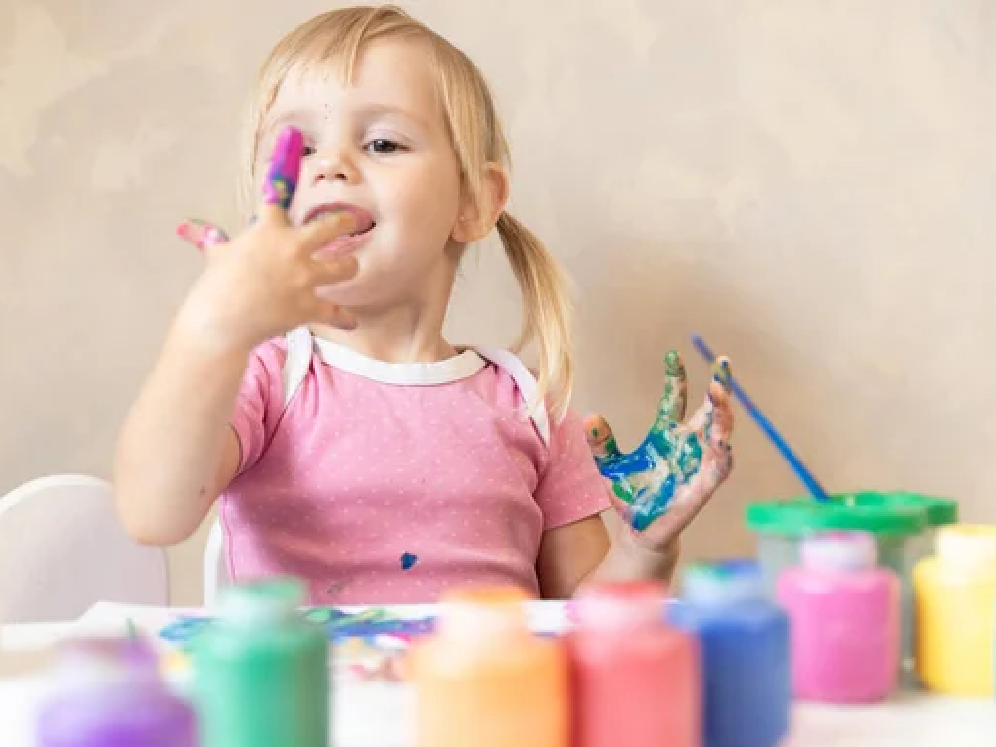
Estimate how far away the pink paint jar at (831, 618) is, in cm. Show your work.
Opposite edges: (837, 532), (837, 702)
Actual size across the view ≈ 8.0 cm
Apparent size = 702 − 532 = 170 px
Focal length ≈ 1270 px
Depth = focal length × actual size ÷ apparent size = 1270 × 8.0 ÷ 170 = 59.8 cm
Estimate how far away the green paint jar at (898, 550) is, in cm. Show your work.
Opposite edges: (744, 516), (958, 516)
Actual size across the view ≈ 11.1 cm
Apparent size = 958 − 744 = 214 px
Depth = focal length × actual size ÷ apparent size = 1270 × 11.1 ÷ 214 = 65.9 cm
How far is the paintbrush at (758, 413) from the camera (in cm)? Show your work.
Opposite edges: (693, 335), (825, 500)
Actual size across the view ≈ 13.3 cm
Apparent size = √((825 − 693)² + (500 − 335)²) = 211 px
Depth = focal length × actual size ÷ apparent size = 1270 × 13.3 ÷ 211 = 80.1 cm
